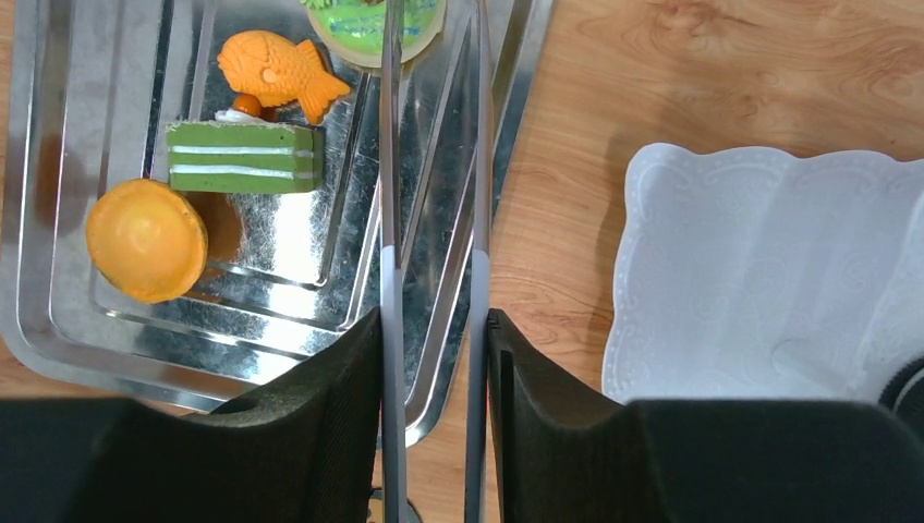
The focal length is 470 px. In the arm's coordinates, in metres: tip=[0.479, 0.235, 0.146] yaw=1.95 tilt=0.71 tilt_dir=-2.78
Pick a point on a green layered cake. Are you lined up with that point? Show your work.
Green layered cake: at (226, 157)
Going straight down, the gripper lands at: (445, 260)
Gap right in the picture ≈ -0.107 m
Gap up in the picture ≈ 0.056 m
Picture right, in the arm's axes = (cos(yaw), sin(yaw)) = (cos(1.95), sin(1.95)) = (-0.370, 0.929)
Picture up, in the arm's axes = (-sin(yaw), cos(yaw)) = (-0.929, -0.370)
Move = gap right × picture right + gap up × picture up = -0.107 × (-0.370, 0.929) + 0.056 × (-0.929, -0.370) = (-0.012, -0.120) m
Target = tip + move = (0.479, 0.235) + (-0.012, -0.120) = (0.467, 0.115) m
Distance to move = √((-0.012)² + (-0.120)²) = 0.121 m
Lined up (within 0.02 m)? 0.121 ≥ 0.02, so no
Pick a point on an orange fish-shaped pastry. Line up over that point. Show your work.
Orange fish-shaped pastry: at (274, 71)
Going straight down, the gripper lands at: (445, 260)
Gap right in the picture ≈ -0.084 m
Gap up in the picture ≈ 0.099 m
Picture right, in the arm's axes = (cos(yaw), sin(yaw)) = (cos(1.95), sin(1.95)) = (-0.370, 0.929)
Picture up, in the arm's axes = (-sin(yaw), cos(yaw)) = (-0.929, -0.370)
Move = gap right × picture right + gap up × picture up = -0.084 × (-0.370, 0.929) + 0.099 × (-0.929, -0.370) = (-0.061, -0.115) m
Target = tip + move = (0.479, 0.235) + (-0.061, -0.115) = (0.418, 0.120) m
Distance to move = √((-0.061)² + (-0.115)²) = 0.130 m
Already lined up (within 0.02 m)? 0.130 ≥ 0.02, so no
